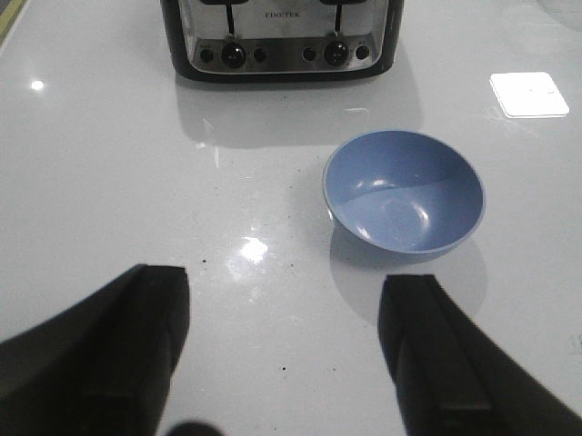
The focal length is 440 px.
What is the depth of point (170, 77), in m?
0.55
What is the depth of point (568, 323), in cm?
35.9
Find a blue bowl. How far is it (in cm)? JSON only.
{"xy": [401, 190], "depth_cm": 43.1}
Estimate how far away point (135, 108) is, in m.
0.52
